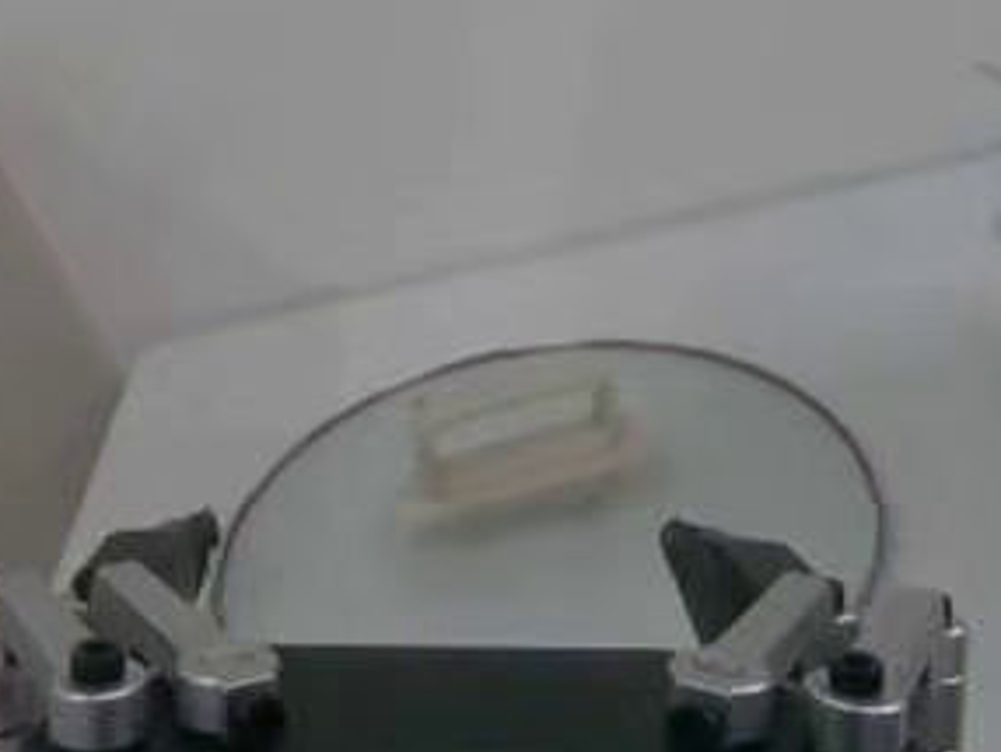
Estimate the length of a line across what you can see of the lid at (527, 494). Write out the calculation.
Real size ≈ 27.6 cm
Edges: (257, 494), (876, 494)
Size in pixels = 876 - 257 = 619 px
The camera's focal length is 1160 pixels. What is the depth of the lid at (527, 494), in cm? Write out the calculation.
Depth = focal length × real size / size in pixels = 1160 × 27.6 / 619 = 51.7 cm
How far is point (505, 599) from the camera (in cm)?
45.3
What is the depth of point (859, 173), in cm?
71.9
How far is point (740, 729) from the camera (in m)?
0.15
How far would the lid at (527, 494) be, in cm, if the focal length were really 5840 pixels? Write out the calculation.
Depth = focal length × real size / size in pixels = 5840 × 27.6 / 619 = 260.4 cm
